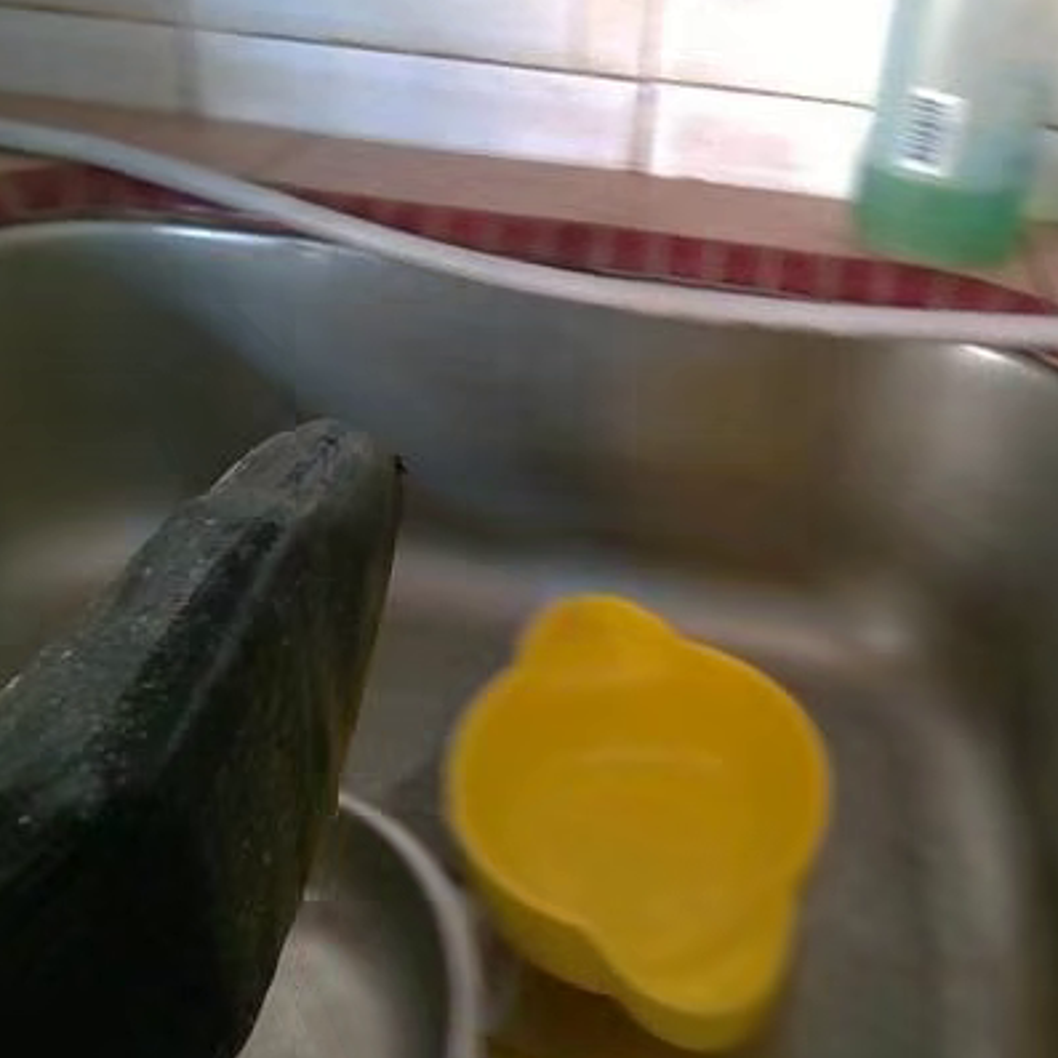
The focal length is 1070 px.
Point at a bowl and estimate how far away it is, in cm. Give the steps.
Location: (632, 811)
Edges: (459, 721), (798, 900)
Apparent span = sqrt((798 - 459)^2 + (900 - 721)^2) = 383 px
True span: about 10.7 cm
Depth = focal length * true span / apparent span = 1070 * 10.7 / 383 = 29.9 cm
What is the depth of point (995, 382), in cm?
34.4
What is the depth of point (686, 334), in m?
0.361
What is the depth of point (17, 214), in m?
0.373
